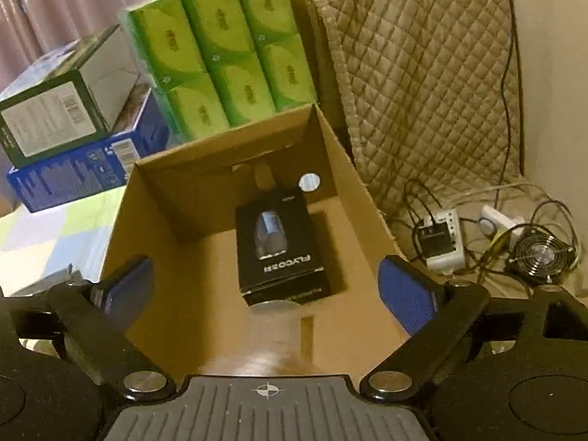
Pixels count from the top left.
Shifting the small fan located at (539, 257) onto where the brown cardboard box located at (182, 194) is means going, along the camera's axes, 23.6 inches left, 5.4 inches up and 6.3 inches back.
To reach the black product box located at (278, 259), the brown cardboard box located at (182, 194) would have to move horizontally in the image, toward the right.
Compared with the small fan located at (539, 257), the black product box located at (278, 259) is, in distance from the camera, closer.
